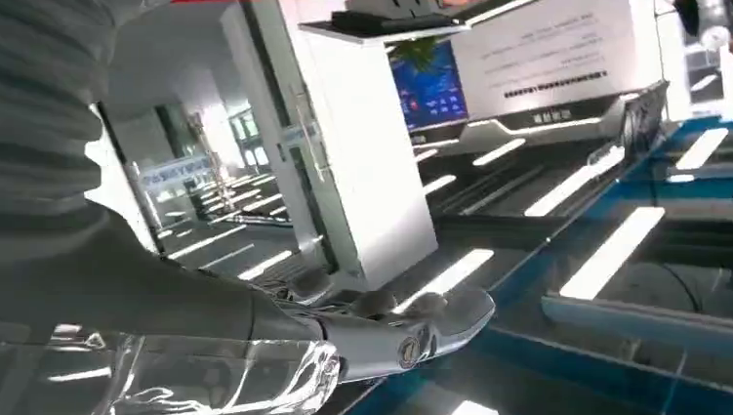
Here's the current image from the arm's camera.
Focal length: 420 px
Question: How far is the surface at 400,219 from where the picture was taken?
Answer: 12.0 feet.

Question: How far is the surface at 385,101 from where the picture was taken?
Answer: 11.5 feet.

Question: Need depth of the surface at 368,129 from the camera.
Answer: 11.2 feet.

Question: what is distance of the surface at 364,167 to the camera
Answer: 11.2 feet.

